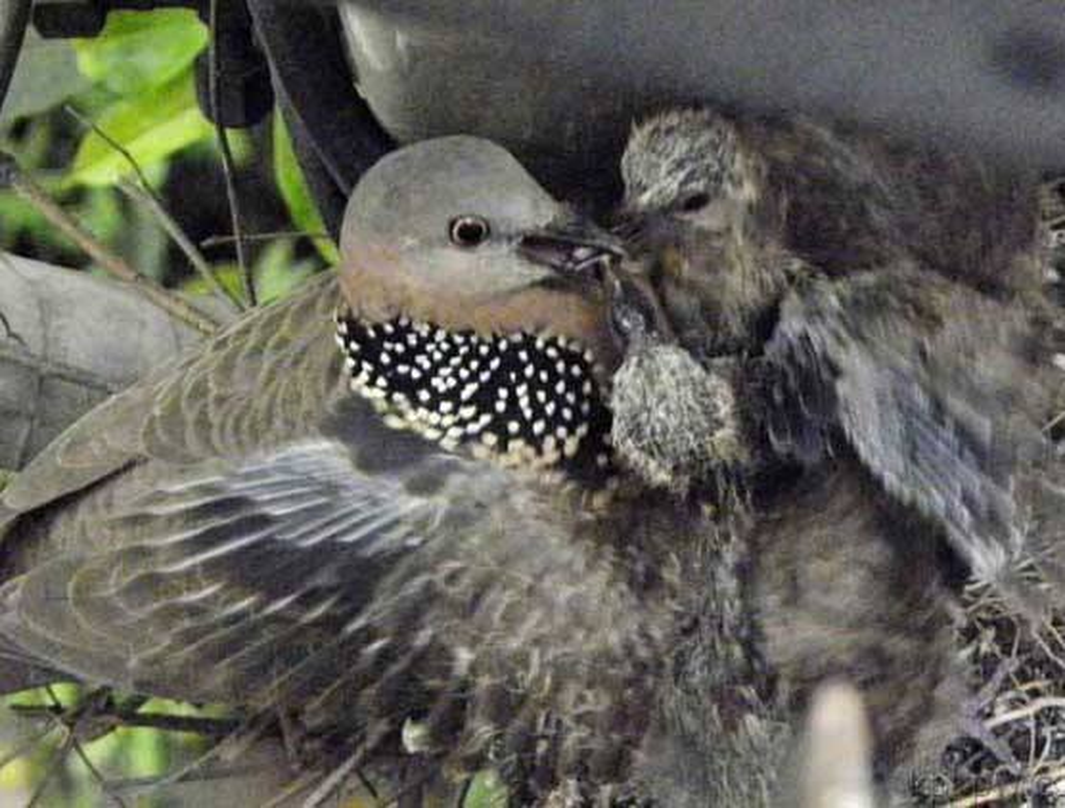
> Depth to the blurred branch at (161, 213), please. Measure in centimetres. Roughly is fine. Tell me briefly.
Approximately 58 centimetres.
